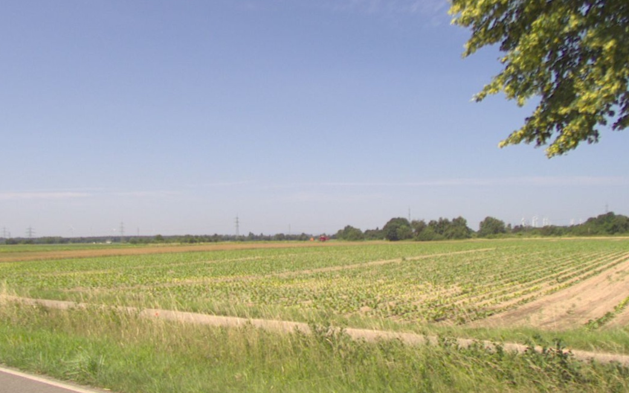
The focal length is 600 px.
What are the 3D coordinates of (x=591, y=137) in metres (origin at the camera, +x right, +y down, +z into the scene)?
(2.68, -0.54, 6.18)

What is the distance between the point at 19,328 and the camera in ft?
31.4

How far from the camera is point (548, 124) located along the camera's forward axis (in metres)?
6.44

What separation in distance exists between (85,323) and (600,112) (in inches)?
312

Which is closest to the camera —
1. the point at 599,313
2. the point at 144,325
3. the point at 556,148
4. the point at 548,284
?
the point at 556,148

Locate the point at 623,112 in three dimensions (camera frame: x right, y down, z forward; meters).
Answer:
(2.99, -0.78, 6.22)

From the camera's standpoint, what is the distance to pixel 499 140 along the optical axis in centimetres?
654

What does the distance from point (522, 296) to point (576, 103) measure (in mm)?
20979

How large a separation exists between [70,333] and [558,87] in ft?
27.3

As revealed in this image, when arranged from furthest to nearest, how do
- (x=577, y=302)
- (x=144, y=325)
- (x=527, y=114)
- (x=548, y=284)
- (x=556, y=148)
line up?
(x=548, y=284) → (x=577, y=302) → (x=144, y=325) → (x=527, y=114) → (x=556, y=148)

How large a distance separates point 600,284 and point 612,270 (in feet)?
33.4

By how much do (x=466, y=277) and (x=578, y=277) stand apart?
6.36 meters

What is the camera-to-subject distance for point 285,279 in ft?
135

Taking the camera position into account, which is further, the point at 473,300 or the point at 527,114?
the point at 473,300

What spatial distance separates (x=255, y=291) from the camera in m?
29.4

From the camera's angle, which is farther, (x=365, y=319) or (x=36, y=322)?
(x=365, y=319)

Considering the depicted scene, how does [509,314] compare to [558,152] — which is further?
[509,314]

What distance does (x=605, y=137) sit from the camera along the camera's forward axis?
6099 mm

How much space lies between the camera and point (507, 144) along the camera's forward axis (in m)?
6.60

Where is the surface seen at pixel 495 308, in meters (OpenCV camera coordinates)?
(6.31, 3.86, 21.61)

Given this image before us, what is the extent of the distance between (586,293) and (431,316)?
12207 mm

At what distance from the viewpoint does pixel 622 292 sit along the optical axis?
26488mm

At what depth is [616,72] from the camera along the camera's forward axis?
5652mm
